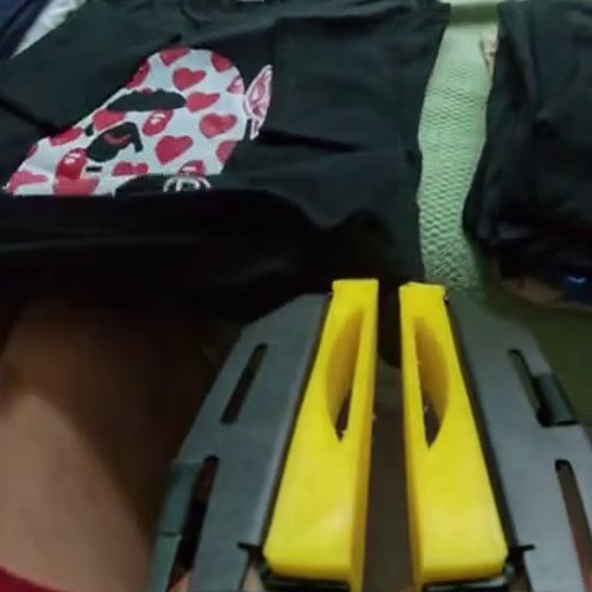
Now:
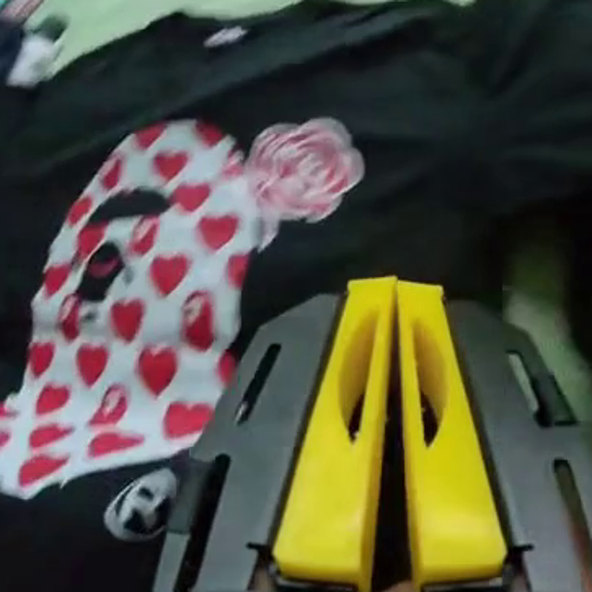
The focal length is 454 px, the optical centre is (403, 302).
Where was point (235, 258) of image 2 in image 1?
[226, 143]
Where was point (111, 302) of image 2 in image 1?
[117, 162]
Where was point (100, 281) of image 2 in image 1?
[111, 146]
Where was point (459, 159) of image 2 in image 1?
[408, 101]
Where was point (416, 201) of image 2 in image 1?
[371, 124]
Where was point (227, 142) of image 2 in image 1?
[235, 71]
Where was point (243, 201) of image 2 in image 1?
[241, 108]
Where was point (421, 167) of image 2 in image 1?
[380, 104]
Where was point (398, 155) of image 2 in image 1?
[365, 95]
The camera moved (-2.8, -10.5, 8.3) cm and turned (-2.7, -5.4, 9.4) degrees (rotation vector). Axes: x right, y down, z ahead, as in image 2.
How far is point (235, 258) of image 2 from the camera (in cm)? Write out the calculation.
In image 1: (226, 143)
Lens distortion: too large to triangulate
Depth by eye ≈ 30.5 cm
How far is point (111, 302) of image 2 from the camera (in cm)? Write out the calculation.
In image 1: (117, 162)
Lens distortion: too large to triangulate
Depth by eye ≈ 30.8 cm
